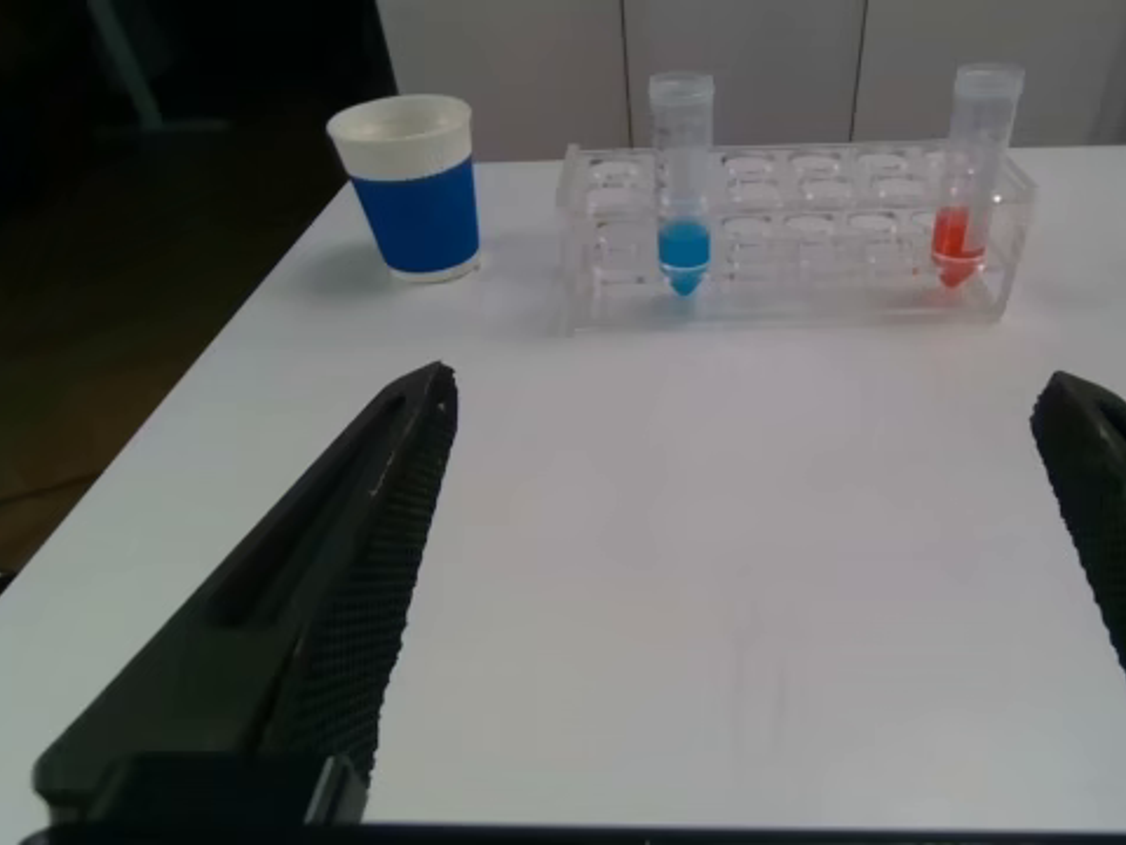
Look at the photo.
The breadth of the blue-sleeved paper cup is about 6.3 cm.
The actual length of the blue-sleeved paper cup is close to 10.6 cm.
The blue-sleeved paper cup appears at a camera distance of 43.6 cm.
